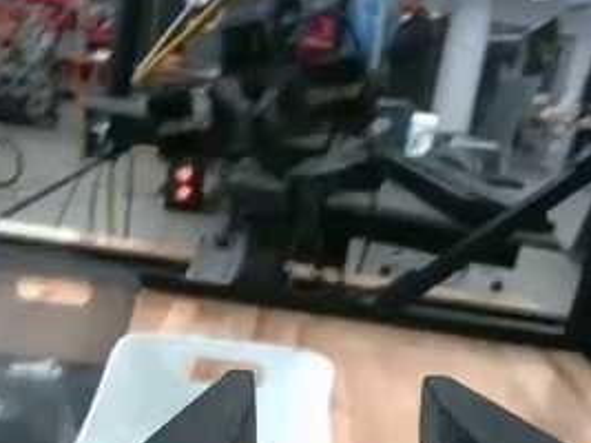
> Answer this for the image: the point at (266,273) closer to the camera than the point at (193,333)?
No.
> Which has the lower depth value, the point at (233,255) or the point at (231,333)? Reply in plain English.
The point at (231,333) is closer.
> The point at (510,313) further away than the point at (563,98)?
No.
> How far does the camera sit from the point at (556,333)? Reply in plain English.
78.2 centimeters from the camera.
